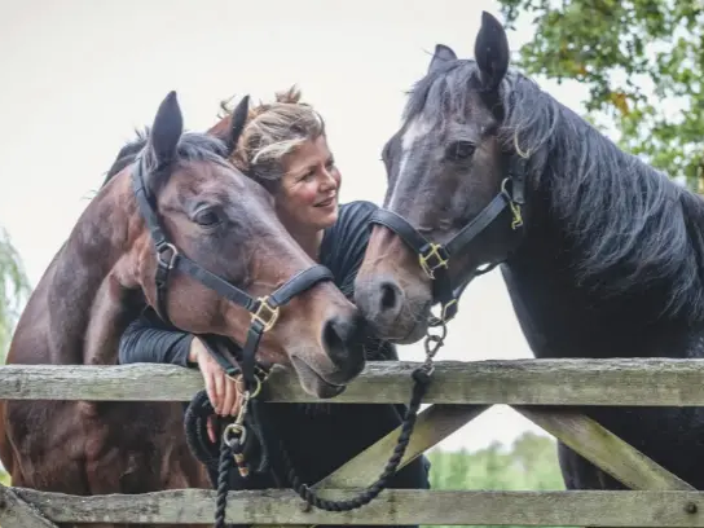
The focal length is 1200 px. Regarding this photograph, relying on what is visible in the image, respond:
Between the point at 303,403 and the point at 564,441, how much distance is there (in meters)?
0.84

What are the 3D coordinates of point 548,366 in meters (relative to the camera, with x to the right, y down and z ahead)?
(0.56, 0.29, 3.43)

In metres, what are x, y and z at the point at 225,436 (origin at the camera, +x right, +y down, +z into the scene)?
(-0.36, 0.50, 3.45)

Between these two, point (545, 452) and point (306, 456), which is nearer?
point (306, 456)

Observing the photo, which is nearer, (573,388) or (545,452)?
(573,388)

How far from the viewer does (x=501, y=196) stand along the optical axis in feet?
12.4

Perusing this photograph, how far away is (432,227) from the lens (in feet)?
12.1

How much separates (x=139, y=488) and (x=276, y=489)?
698 mm

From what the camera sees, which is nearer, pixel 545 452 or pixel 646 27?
pixel 545 452

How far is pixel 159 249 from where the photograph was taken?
3.74 metres

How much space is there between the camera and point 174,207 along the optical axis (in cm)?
379

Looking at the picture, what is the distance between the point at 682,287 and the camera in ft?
12.7

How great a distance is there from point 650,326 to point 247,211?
53.7 inches

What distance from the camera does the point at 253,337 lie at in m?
3.43

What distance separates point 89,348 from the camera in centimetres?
413

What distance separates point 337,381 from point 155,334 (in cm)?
89

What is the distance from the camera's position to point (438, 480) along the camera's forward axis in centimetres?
862

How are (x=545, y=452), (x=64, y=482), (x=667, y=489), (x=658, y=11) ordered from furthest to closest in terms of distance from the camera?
(x=658, y=11) → (x=545, y=452) → (x=64, y=482) → (x=667, y=489)

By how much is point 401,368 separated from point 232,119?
3.77ft

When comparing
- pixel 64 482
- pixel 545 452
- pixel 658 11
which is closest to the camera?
pixel 64 482

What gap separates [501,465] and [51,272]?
16.9 feet

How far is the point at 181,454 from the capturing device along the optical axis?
13.4 feet

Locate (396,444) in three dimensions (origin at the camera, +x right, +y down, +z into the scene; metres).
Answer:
(0.13, 0.53, 3.50)
